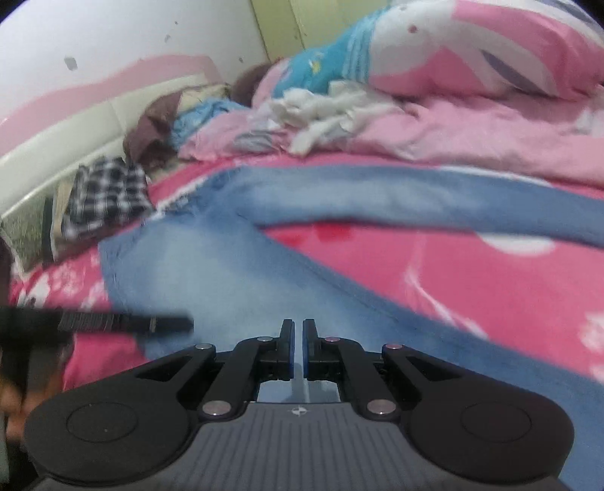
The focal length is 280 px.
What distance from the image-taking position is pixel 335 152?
581mm

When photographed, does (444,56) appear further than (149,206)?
No

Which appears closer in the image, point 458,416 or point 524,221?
point 458,416

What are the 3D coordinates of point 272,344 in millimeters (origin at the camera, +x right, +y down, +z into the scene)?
(-10, 31, 99)

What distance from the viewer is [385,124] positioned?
1.617 ft

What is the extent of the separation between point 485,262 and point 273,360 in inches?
8.98

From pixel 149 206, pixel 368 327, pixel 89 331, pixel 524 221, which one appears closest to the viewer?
pixel 89 331

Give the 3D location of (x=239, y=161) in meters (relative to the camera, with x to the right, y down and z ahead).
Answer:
(-0.165, -0.265, 0.730)

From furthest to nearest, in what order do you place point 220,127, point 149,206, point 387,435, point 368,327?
point 220,127 → point 149,206 → point 368,327 → point 387,435

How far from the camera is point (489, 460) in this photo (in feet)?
0.112

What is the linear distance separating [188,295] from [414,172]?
35.8cm

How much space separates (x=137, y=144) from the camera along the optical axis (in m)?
0.832

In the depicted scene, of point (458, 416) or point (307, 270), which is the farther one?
point (307, 270)

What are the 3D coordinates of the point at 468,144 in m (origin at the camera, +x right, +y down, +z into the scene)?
(0.276, -0.187, 0.378)

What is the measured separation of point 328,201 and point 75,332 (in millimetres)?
346

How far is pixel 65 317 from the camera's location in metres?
0.116

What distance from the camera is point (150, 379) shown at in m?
0.066

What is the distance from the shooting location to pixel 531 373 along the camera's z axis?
120mm

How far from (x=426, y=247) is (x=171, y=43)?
1.681m

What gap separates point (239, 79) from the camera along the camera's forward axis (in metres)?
1.166

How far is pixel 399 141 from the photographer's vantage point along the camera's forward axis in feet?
1.477

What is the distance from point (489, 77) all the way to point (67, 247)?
99.9 centimetres

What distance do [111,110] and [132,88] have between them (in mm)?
167
